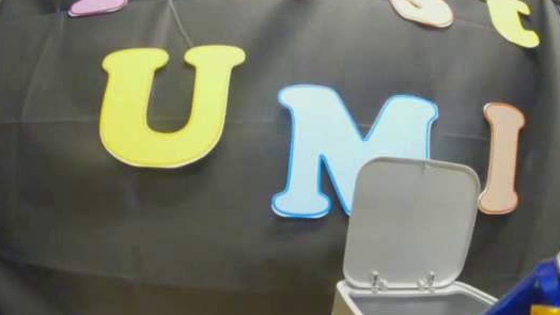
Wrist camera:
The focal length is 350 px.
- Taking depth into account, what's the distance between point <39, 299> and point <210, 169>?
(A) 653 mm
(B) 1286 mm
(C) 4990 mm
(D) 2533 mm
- (A)
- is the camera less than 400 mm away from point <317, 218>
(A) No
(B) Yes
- (A)
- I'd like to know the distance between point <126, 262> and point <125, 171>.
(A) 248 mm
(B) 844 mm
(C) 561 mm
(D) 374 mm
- (A)
